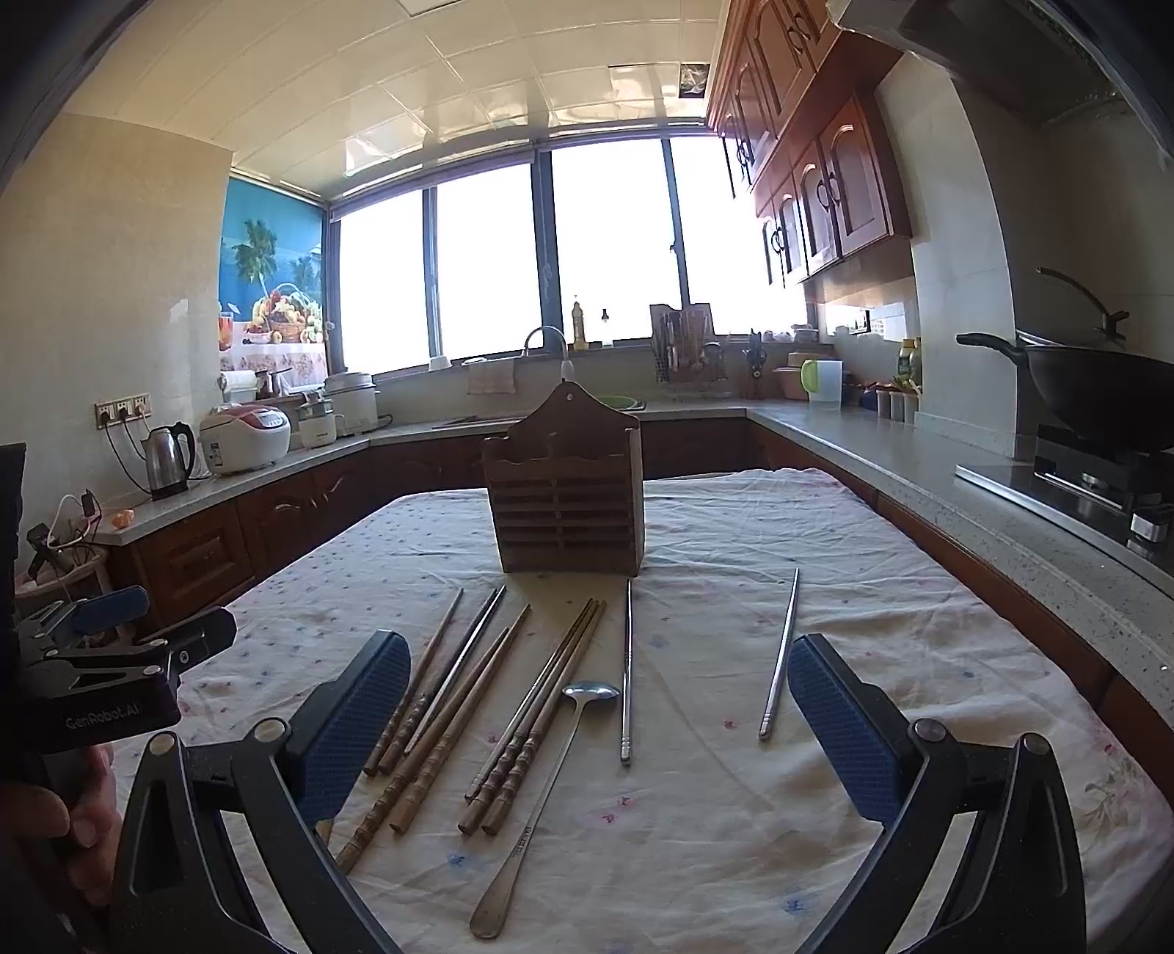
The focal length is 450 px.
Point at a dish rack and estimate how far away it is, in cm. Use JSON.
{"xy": [564, 475], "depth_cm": 39.5}
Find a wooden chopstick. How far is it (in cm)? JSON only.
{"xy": [405, 809], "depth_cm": 16.0}
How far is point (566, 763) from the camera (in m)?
0.198
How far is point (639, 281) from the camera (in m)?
1.931
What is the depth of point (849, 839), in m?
0.125
